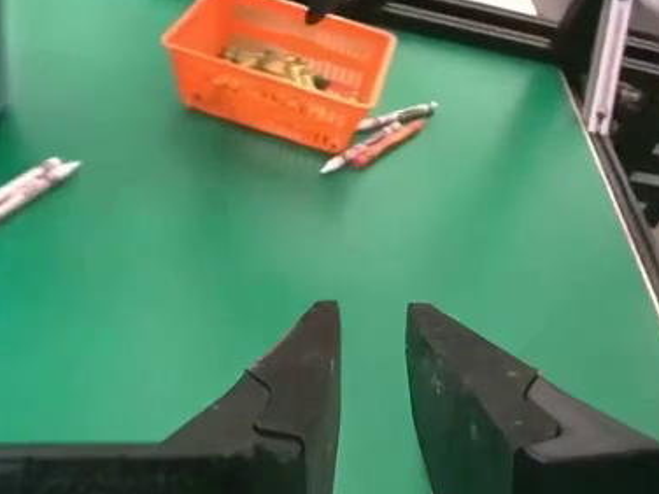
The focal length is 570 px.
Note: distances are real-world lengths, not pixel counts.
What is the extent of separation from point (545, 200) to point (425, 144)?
10.4 cm

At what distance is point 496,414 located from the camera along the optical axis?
6.5 cm

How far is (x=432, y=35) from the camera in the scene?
0.58 meters

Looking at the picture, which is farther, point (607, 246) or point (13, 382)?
point (607, 246)

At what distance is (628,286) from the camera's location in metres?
0.40

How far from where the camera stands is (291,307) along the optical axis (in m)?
0.33

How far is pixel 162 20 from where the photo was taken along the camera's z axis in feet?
1.63

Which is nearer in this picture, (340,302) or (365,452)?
(365,452)

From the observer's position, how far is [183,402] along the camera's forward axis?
282mm

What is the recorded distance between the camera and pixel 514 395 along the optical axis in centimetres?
7.0

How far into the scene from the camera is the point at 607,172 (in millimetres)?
488

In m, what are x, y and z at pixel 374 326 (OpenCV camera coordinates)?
(0.026, 0.046, 0.334)

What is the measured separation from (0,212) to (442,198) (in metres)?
0.29

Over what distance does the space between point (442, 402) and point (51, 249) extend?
0.30 metres

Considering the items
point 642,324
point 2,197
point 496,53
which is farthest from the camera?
point 496,53

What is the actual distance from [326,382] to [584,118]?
539mm

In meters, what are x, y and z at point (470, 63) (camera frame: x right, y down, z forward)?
(0.140, -0.182, 0.560)
